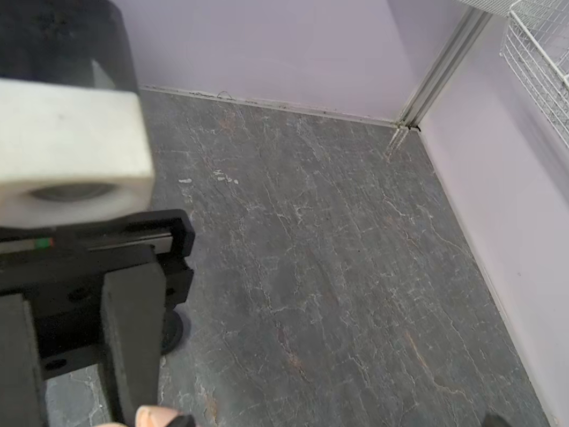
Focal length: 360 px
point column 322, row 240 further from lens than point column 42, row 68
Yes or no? Yes
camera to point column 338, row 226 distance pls 55.5 cm
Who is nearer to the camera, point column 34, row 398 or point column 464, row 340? Point column 34, row 398
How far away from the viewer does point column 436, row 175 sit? 70.0 cm
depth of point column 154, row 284 14.8 cm
